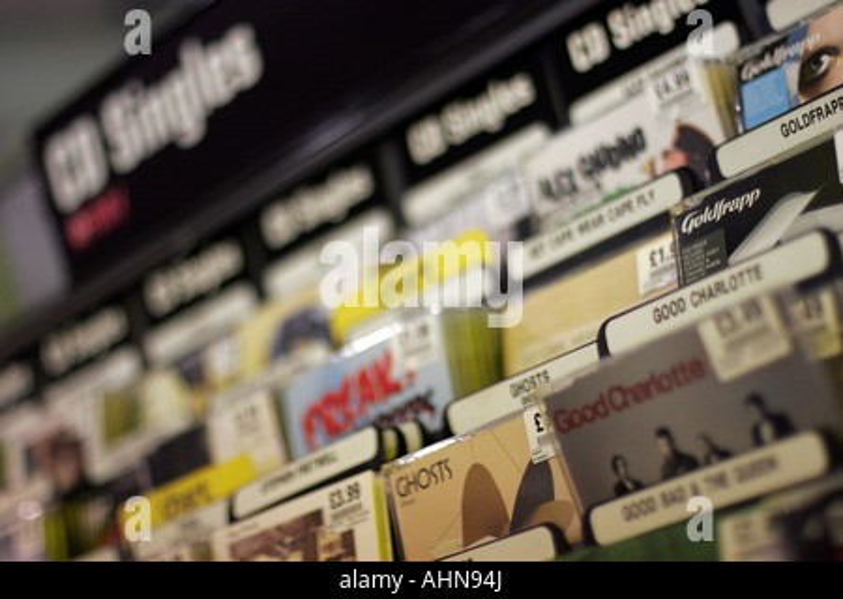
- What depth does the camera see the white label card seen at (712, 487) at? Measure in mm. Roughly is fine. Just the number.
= 653
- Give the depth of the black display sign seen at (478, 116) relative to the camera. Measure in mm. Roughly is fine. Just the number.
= 1140
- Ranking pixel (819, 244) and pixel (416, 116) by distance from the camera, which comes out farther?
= pixel (416, 116)
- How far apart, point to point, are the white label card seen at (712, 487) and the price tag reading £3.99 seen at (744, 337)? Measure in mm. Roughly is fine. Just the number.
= 70
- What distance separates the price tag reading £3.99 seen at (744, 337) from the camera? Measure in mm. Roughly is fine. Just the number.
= 648
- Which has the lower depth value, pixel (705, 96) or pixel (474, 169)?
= pixel (705, 96)
